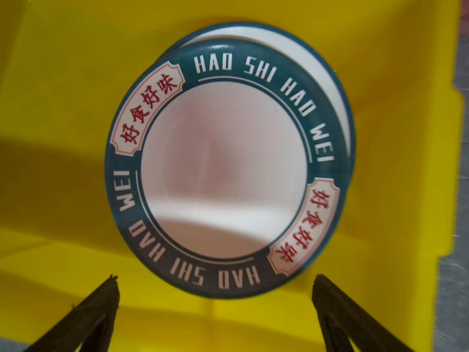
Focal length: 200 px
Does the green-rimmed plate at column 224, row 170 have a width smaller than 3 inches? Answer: Nope.
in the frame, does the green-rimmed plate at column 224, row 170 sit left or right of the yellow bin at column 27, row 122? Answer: Right.
